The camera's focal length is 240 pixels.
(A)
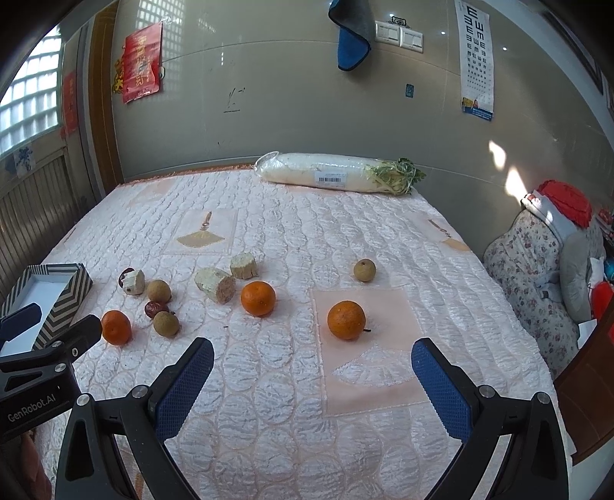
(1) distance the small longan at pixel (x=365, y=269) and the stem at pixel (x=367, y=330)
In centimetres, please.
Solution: 6.8
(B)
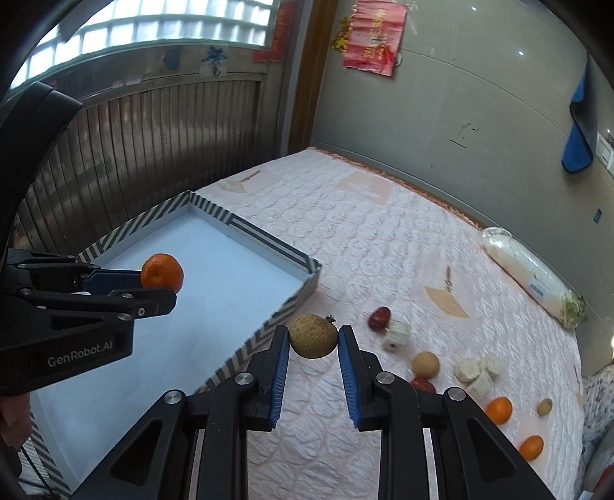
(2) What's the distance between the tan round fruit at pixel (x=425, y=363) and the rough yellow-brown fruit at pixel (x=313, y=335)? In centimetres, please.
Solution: 13.7
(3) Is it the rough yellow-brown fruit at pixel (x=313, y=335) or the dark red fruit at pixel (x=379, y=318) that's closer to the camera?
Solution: rough yellow-brown fruit
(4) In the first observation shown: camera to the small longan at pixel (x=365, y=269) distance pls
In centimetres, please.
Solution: 24.5
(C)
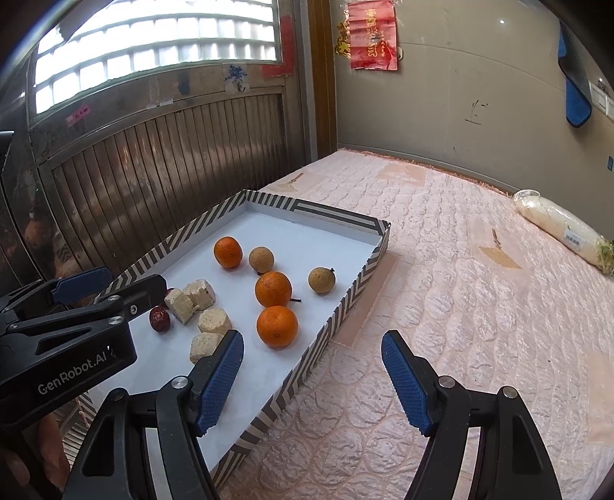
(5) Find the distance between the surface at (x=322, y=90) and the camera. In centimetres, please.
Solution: 59.6
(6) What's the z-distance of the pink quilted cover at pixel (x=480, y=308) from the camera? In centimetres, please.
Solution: 19.3
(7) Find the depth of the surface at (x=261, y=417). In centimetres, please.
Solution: 11.1
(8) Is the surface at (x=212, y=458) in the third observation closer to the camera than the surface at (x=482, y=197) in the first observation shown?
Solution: yes
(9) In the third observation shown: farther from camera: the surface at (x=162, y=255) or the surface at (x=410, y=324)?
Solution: surface at (x=162, y=255)
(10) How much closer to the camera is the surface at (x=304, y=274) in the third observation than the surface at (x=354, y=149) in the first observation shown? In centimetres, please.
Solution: 44.2
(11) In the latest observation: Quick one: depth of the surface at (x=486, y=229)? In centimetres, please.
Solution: 30.1
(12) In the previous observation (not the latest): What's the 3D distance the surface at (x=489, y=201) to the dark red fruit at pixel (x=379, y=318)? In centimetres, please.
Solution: 61.7
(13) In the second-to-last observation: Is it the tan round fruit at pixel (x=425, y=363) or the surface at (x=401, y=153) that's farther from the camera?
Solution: surface at (x=401, y=153)
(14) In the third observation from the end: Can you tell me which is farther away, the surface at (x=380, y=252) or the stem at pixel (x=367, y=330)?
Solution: surface at (x=380, y=252)
